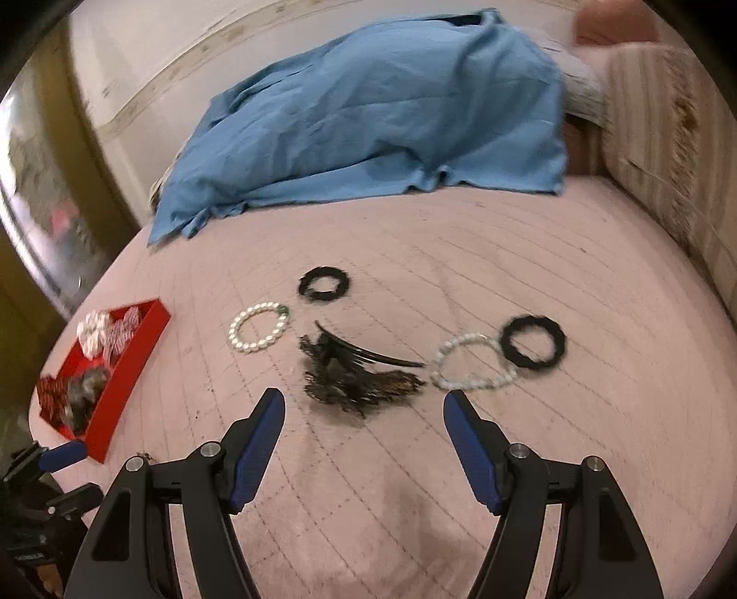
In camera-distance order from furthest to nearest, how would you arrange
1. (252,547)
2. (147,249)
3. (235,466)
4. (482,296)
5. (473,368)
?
(147,249)
(482,296)
(473,368)
(252,547)
(235,466)

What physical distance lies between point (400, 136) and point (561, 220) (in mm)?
302

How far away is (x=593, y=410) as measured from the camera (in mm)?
146

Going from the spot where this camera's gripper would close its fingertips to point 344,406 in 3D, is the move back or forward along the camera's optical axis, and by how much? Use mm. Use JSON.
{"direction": "forward", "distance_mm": 69}

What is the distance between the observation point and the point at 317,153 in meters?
0.47

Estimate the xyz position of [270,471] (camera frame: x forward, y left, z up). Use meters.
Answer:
(0.174, 0.067, -0.110)

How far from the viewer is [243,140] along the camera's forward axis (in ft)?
1.62

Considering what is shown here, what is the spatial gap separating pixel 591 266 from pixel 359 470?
0.31 metres

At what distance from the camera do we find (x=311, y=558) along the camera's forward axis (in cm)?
12.6

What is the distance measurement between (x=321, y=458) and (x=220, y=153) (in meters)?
0.66

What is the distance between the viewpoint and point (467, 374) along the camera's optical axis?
0.20 m

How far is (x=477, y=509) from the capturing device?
130 mm

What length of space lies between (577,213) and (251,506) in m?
0.52

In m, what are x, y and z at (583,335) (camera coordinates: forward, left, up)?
(0.189, -0.190, -0.015)

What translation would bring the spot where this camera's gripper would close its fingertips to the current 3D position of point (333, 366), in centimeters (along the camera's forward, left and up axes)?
(6.8, 2.2, 0.2)

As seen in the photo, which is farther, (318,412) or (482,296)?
(482,296)

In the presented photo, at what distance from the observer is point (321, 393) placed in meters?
0.20

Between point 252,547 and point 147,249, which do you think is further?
point 147,249

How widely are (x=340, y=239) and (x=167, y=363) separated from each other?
10.81 inches

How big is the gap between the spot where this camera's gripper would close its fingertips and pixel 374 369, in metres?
0.09

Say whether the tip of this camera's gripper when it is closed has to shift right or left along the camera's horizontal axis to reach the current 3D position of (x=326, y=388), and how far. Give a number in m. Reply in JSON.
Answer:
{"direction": "left", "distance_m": 0.027}

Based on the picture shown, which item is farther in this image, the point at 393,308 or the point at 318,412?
the point at 393,308

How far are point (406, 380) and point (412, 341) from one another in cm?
4.8

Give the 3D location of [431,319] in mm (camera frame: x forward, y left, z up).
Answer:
(245, -60, -1)

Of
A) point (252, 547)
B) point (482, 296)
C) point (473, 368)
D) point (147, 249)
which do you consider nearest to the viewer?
point (252, 547)

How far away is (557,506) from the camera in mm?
114

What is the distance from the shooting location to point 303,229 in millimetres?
418
